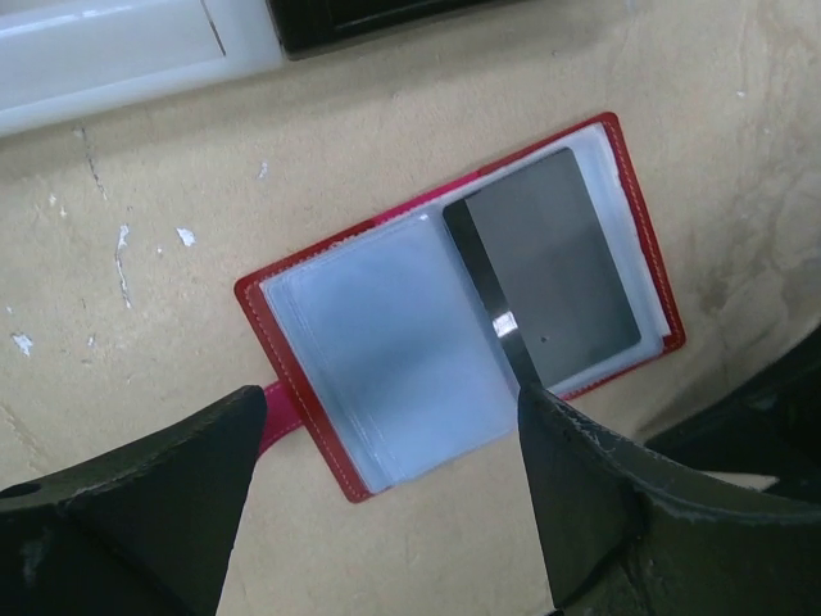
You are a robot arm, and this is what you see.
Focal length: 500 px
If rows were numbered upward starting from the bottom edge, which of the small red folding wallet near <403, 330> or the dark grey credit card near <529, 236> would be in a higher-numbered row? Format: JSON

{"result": "the dark grey credit card"}

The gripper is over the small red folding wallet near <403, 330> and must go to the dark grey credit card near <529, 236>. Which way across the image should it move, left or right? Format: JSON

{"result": "right"}

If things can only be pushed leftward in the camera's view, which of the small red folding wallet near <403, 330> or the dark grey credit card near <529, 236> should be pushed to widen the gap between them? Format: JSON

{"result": "the small red folding wallet"}

